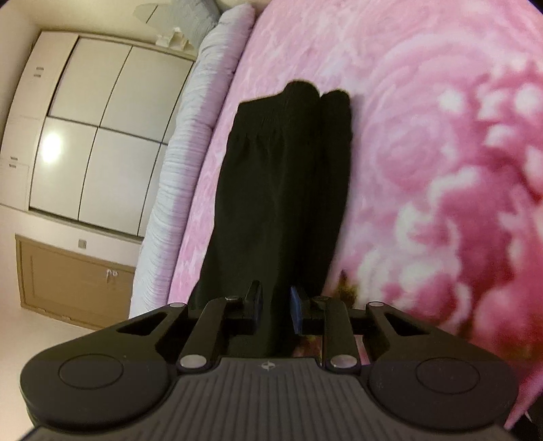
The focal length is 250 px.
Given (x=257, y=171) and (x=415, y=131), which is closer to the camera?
(x=415, y=131)

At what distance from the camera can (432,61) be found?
10.3 cm

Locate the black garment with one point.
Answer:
[281,186]

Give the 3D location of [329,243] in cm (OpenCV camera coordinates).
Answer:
(3.6, 0.7, 15.3)

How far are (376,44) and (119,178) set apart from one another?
2124mm

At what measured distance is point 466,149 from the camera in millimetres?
86

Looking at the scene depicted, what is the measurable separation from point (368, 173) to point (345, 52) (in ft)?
0.501

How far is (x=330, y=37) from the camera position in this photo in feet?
0.770

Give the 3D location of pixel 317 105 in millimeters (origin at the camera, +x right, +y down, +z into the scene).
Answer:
(35, -91, 165)

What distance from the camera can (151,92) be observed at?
1675mm

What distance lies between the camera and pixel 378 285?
4.65 inches

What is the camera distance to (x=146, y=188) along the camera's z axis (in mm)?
1895

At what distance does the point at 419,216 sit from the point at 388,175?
33mm

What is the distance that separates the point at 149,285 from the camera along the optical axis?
3.016ft

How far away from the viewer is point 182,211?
0.868m

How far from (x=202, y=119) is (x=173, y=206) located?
32.3cm

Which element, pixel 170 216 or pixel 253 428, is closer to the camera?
pixel 253 428

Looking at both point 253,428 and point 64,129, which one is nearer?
point 253,428
